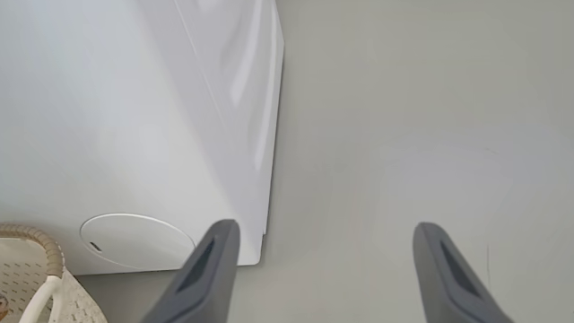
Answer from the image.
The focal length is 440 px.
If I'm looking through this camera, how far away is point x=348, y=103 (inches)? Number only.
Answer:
23.9
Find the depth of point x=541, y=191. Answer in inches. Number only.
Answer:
18.0
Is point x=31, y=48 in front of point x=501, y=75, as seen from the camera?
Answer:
Yes
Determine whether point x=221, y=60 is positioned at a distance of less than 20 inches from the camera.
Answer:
Yes
